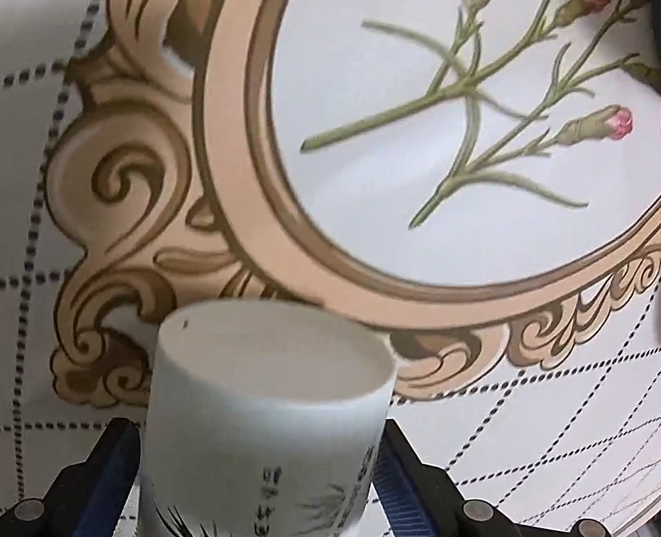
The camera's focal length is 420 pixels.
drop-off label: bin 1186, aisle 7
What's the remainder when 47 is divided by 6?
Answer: 5
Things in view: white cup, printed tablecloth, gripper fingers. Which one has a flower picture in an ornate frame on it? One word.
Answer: Tablecloth
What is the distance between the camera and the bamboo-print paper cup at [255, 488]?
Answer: About 6.8 cm
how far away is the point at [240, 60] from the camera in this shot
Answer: About 8.7 cm
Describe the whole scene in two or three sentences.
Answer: A white cup with dark plant artwork and writing on its side sits between two dark gripper fingers. Behind it is a white printed surface with dotted lines and an ornate tan oval frame. Inside the frame are green stems with pinkish buds.
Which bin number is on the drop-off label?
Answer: Bin 1186
